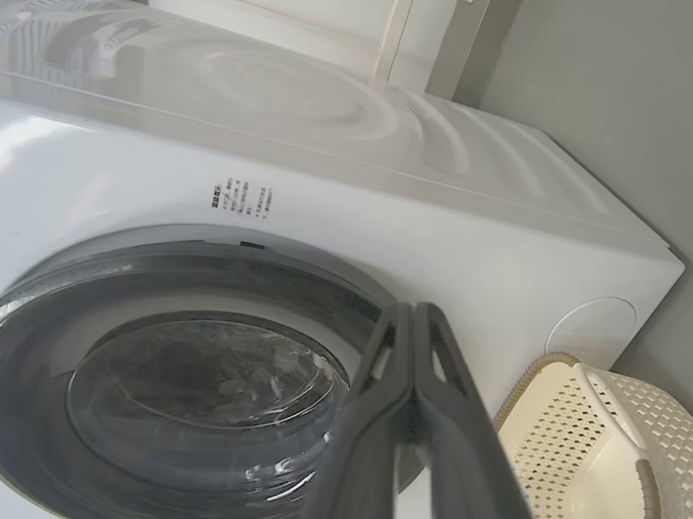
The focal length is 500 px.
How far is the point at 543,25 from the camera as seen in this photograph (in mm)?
852

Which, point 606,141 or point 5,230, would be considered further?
point 606,141

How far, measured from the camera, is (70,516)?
565mm

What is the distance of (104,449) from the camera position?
581 millimetres

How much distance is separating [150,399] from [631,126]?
0.678 m

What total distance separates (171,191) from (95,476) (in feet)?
1.190

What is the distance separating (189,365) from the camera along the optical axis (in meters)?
0.567

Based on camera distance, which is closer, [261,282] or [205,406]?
[261,282]

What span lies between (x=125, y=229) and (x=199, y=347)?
0.571ft

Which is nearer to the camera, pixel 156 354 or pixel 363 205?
pixel 363 205

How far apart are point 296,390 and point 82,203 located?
12.45 inches

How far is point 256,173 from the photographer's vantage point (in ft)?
1.290

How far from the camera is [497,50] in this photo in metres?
1.007

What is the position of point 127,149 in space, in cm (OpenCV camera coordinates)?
(-16.1, -8.2, 37.7)

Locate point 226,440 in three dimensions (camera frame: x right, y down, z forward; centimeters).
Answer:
(-14.7, 22.4, 63.8)

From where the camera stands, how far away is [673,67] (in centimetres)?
54.2

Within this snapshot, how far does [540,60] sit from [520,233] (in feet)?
1.829

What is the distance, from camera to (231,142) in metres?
0.398

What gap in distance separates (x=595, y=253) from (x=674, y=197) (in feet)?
0.513

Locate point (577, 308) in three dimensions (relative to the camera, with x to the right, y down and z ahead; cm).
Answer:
(24.3, 5.3, 50.2)

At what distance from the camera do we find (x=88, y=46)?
468mm
